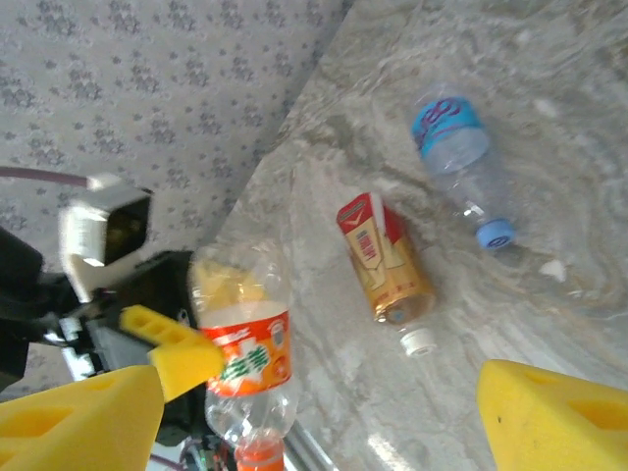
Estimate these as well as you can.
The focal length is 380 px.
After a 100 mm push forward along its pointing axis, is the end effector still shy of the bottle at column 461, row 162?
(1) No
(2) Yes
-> (2)
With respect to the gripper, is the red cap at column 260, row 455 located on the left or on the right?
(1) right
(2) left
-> (2)
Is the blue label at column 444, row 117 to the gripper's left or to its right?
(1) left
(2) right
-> (2)
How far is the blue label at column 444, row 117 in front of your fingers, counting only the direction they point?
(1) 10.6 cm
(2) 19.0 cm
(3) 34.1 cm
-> (3)
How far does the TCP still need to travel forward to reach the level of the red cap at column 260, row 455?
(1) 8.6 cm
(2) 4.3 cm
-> (1)
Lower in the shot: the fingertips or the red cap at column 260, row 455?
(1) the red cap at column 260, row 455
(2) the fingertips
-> (1)
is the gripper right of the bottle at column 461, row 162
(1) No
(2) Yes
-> (1)
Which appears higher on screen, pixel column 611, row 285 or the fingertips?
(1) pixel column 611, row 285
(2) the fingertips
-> (1)
